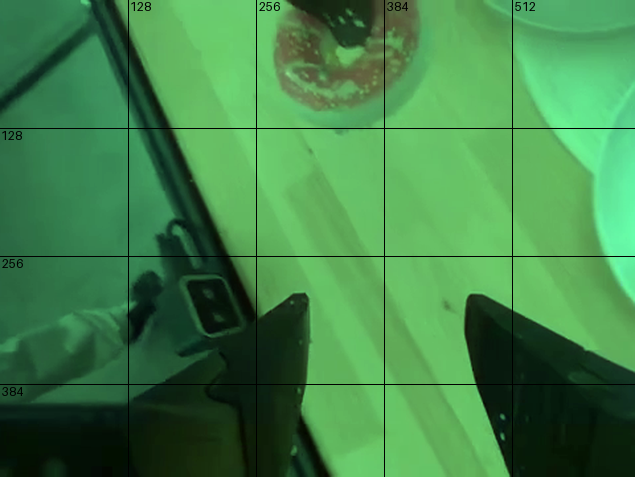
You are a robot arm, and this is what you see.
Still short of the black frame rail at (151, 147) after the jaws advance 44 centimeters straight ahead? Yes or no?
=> No
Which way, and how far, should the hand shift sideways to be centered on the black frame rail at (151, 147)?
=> Left by 18.0 centimeters
